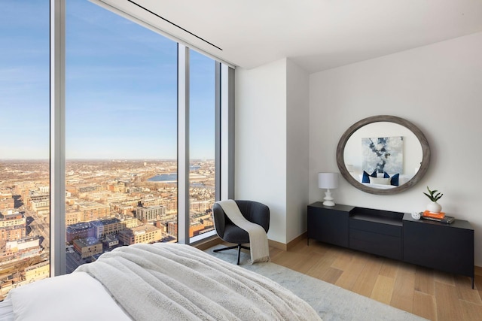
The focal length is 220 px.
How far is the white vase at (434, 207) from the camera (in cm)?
256.4
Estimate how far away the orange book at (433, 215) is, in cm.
252.1
